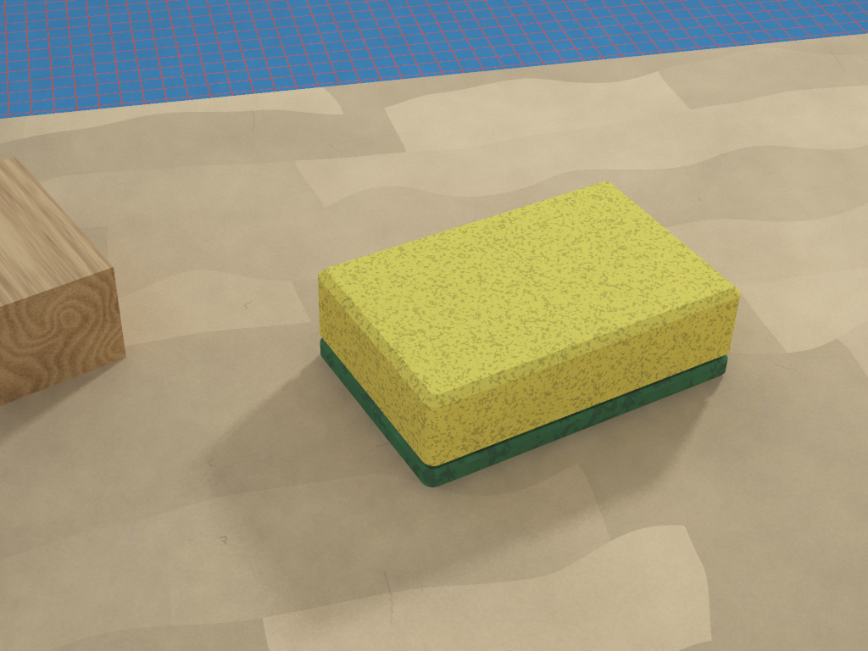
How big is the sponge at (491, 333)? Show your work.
Real span ≈ 9.6 cm
Endpoints: (348, 390), (695, 254)
Span in the image = √((695 − 348)² + (390 − 254)²) = 373 px
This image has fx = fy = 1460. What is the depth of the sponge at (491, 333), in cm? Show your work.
Depth = focal length × real span ÷ span in the image = 1460 × 9.6 ÷ 373 = 37.6 cm
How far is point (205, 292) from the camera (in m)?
0.406
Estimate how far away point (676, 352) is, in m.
0.366
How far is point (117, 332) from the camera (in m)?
0.377
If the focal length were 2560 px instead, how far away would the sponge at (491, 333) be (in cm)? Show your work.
Depth = focal length × real span ÷ span in the image = 2560 × 9.6 ÷ 373 = 65.9 cm
